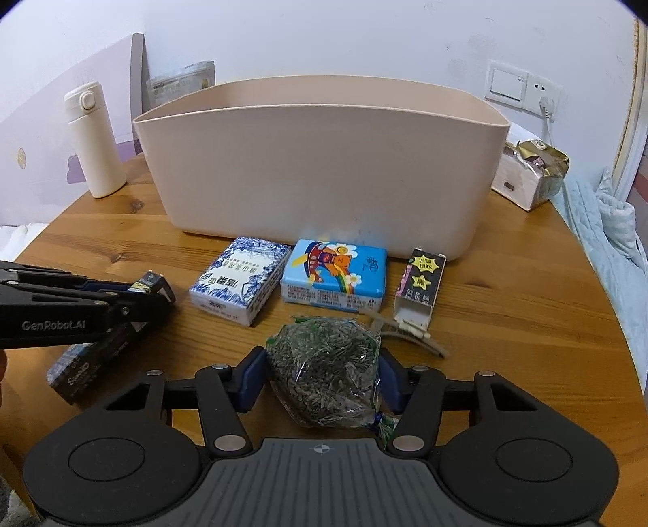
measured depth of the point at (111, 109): 53.7 centimetres
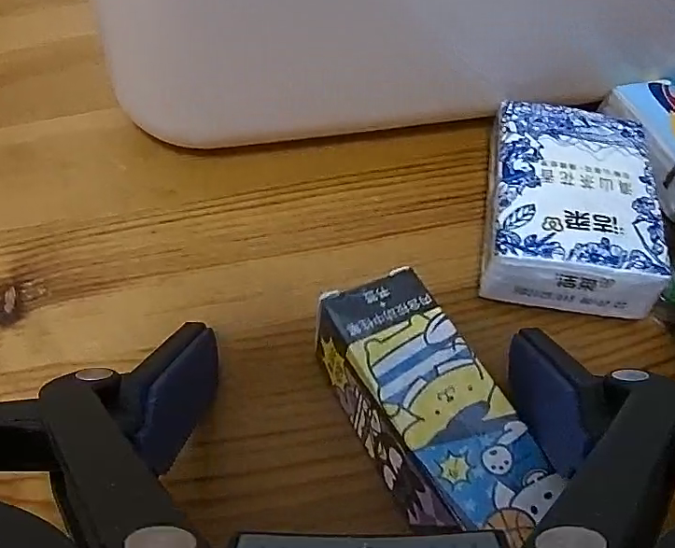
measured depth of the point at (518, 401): 14.0 centimetres
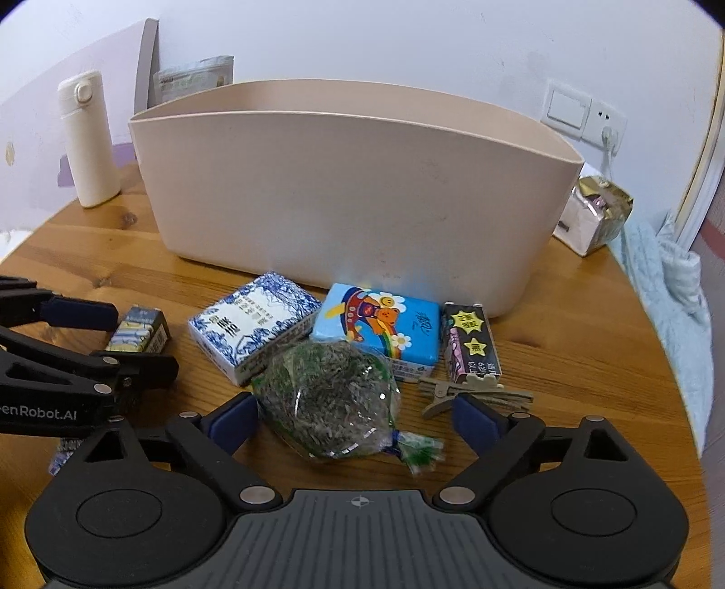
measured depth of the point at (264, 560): 4.0 centimetres
